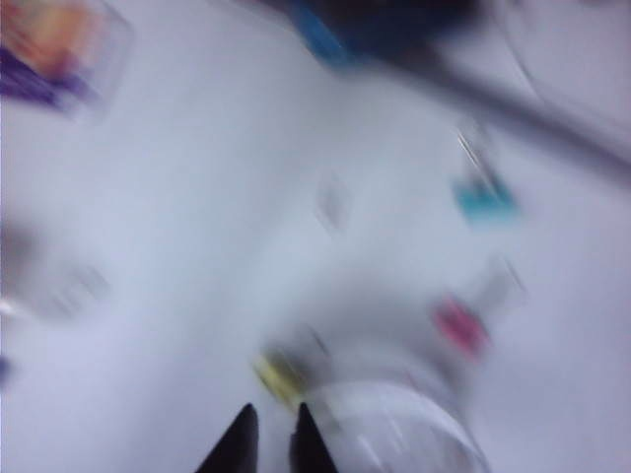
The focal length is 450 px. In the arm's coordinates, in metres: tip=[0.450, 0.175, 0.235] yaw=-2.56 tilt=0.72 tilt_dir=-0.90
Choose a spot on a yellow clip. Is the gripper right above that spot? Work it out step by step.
Yellow clip: at (281, 374)
Where the gripper would land: (327, 350)
Offset right in the picture ≈ -0.023 m
Offset up in the picture ≈ -0.011 m
Picture right, in the arm's axes = (cos(yaw), sin(yaw)) = (cos(-2.56), sin(-2.56)) = (-0.836, -0.549)
Picture up, in the arm's axes = (-sin(yaw), cos(yaw)) = (0.549, -0.836)
Move = offset right · picture right + offset up · picture up = -0.023 · (-0.836, -0.549) + (-0.011) · (0.549, -0.836) = (0.013, 0.022) m
Goal = tip + move = (0.450, 0.175) + (0.013, 0.022) = (0.463, 0.197) m
Distance to move = √(0.013² + 0.022²) = 0.026 m
Lined up (within 0.02 m)? 0.026 ≥ 0.02, so no
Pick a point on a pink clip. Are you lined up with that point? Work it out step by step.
Pink clip: at (459, 325)
Where the gripper would land: (327, 350)
Offset right in the picture ≈ 0.068 m
Offset up in the picture ≈ 0.015 m
Picture right, in the arm's axes = (cos(yaw), sin(yaw)) = (cos(-2.56), sin(-2.56)) = (-0.836, -0.549)
Picture up, in the arm's axes = (-sin(yaw), cos(yaw)) = (0.549, -0.836)
Move = offset right · picture right + offset up · picture up = 0.068 · (-0.836, -0.549) + 0.015 · (0.549, -0.836) = (-0.049, -0.050) m
Goal = tip + move = (0.450, 0.175) + (-0.049, -0.050) = (0.401, 0.125) m
Distance to move = √((-0.049)² + (-0.050)²) = 0.070 m
Lined up (within 0.02 m)? 0.070 ≥ 0.02, so no
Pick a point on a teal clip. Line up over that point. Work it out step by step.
Teal clip: at (485, 200)
Where the gripper would land: (327, 350)
Offset right in the picture ≈ 0.083 m
Offset up in the picture ≈ 0.081 m
Picture right, in the arm's axes = (cos(yaw), sin(yaw)) = (cos(-2.56), sin(-2.56)) = (-0.836, -0.549)
Picture up, in the arm's axes = (-sin(yaw), cos(yaw)) = (0.549, -0.836)
Move = offset right · picture right + offset up · picture up = 0.083 · (-0.836, -0.549) + 0.081 · (0.549, -0.836) = (-0.025, -0.113) m
Goal = tip + move = (0.450, 0.175) + (-0.025, -0.113) = (0.425, 0.062) m
Distance to move = √((-0.025)² + (-0.113)²) = 0.116 m
Lined up to begin with (within 0.02 m)? 0.116 ≥ 0.02, so no
